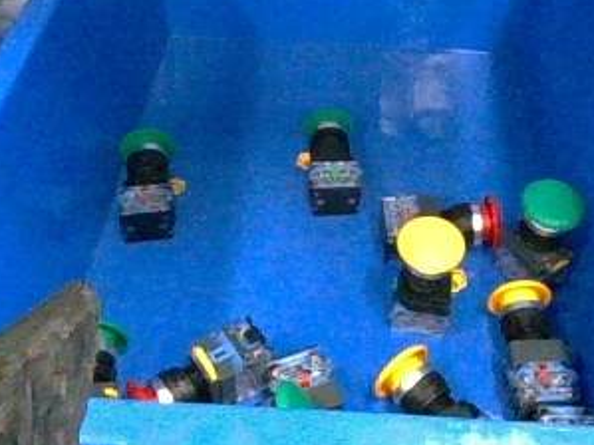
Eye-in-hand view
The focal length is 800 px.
What's the actual width across the yellow button at pixel x=430, y=247? A rough figure will do. Don't use digits.
Four centimetres.

Out of the yellow button at pixel x=430, y=247 and the red button at pixel x=485, y=223, which one is the farther away?
The red button.

